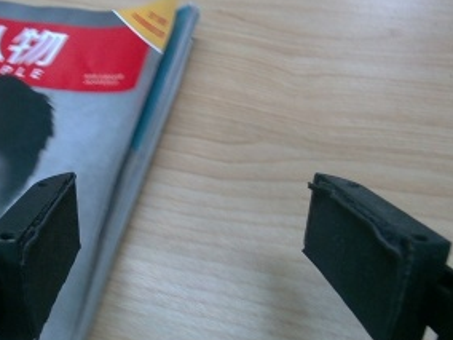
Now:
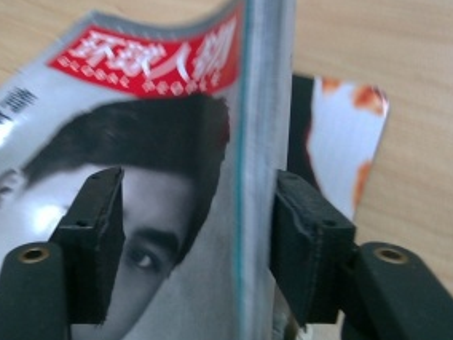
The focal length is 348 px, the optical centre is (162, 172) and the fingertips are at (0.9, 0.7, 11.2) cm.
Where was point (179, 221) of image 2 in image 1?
out of view
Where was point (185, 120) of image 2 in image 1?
[0, 99]
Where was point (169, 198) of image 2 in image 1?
out of view
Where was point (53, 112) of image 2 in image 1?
out of view
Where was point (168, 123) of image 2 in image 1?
out of view
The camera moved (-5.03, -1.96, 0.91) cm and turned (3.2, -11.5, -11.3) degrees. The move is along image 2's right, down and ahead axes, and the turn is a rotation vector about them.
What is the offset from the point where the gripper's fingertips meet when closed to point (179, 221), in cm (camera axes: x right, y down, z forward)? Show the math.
In image 1: out of view, so can't triangulate
Depth ≈ 14.7 cm
Right of the camera = (x − centre x) × depth ÷ focal length = (179 − 162) × 14.7 ÷ 348 = 0.7 cm
Down from the camera = (y − centre y) × depth ÷ focal length = (221 − 172) × 14.7 ÷ 348 = 2.1 cm
From the fingertips = (right, down, depth) − fingertips = (0.7, 2.1, 14.7) − (0.9, 0.7, 11.2) = (-0.2, 1.4, 3.5) cm
Is that point where the fingertips would close? no
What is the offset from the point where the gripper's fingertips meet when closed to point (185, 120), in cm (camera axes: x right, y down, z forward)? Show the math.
In image 1: (0, 99)
Lens distortion: small
Without the rotation = (0, 99) rotated by (-3.2, 11.5, 11.3) degrees = (93, 102)
Disparity in x = 93 − 185 = -92 px
Pixels from centre = 93 − 162 = -69 px
Depth = (focal length × move right − pixels from centre × move ahead) ÷ disparity = (348 × (-5.03) − (-69) × 0.91) ÷ (-92) = (-1750.44 − (-62.79)) ÷ (-92) = -1687.65 ÷ (-92) = 18.3 cm
Right of the camera = (x − centre x) × depth ÷ focal length = (185 − 162) × 18.3 ÷ 348 = 1.2 cm
Down from the camera = (y − centre y) × depth ÷ focal length = (120 − 172) × 18.3 ÷ 348 = -2.7 cm
From the fingertips = (right, down, depth) − fingertips = (1.2, -2.7, 18.3) − (0.9, 0.7, 11.2) = (0.3, -3.4, 7.1) cm
Is that point where the fingertips would close? no
